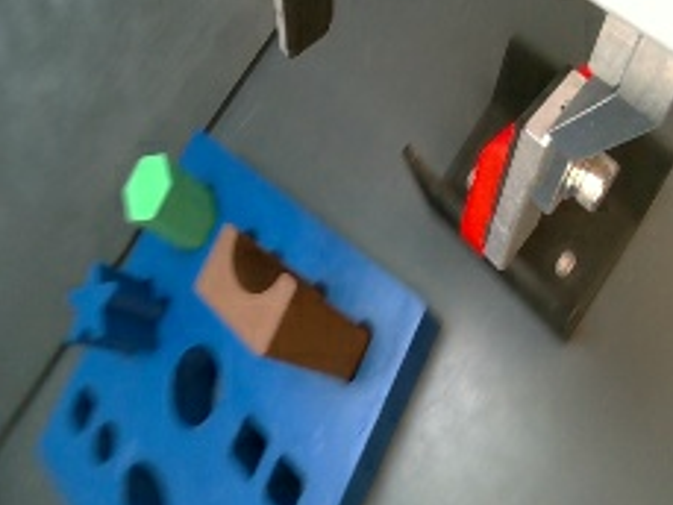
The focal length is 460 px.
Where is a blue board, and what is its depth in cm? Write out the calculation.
Location: (198, 459)
Opposite edges: (145, 352), (375, 465)
Size in pixels = √((375 - 145)² + (465 - 352)²) = 256 px
Physical size ≈ 18.3 cm
Distance from the camera = focal length · physical size / size in pixels = 460 · 18.3 / 256 = 32.9 cm
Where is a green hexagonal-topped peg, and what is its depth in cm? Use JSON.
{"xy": [160, 198], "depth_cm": 31.0}
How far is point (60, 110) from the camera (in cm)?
40.2
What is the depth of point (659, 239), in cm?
29.2
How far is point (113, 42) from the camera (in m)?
0.405
